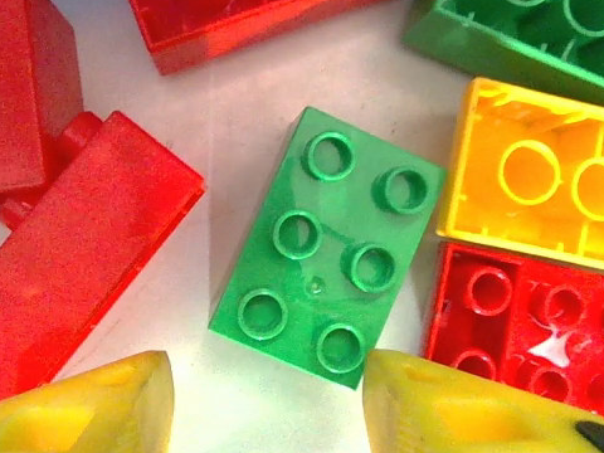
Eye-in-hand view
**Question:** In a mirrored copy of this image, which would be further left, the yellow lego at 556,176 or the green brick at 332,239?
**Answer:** the yellow lego

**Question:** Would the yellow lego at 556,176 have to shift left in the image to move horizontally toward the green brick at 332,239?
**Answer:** yes

